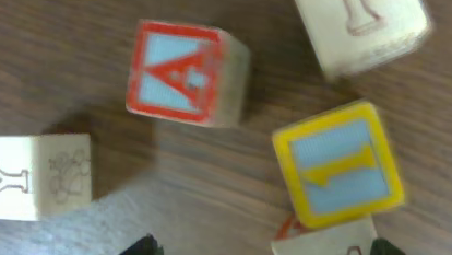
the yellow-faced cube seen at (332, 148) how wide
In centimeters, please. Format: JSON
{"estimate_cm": 3.0}
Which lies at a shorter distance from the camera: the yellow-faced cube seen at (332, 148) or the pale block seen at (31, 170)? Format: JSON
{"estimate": "yellow-faced cube"}
